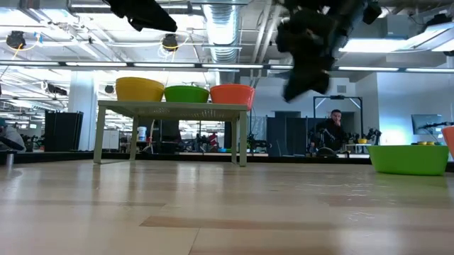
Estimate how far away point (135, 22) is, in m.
0.387
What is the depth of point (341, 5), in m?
0.374
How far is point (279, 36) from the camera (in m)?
0.401
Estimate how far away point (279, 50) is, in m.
0.441
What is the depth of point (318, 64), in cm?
35.0
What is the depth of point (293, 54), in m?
0.370
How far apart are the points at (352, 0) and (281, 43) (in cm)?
12.5
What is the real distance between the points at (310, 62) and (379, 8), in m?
0.152
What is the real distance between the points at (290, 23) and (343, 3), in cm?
12.0
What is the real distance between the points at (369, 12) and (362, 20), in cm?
2.2
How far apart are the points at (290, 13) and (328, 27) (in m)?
0.110
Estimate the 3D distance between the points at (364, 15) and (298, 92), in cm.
16.9
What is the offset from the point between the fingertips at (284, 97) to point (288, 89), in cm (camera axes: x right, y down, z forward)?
0.4, -1.1, -1.3
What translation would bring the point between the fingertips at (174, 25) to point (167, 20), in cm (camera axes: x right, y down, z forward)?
-0.8, -0.1, -1.7
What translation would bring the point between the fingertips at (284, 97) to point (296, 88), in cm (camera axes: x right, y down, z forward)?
1.6, -1.3, -1.5
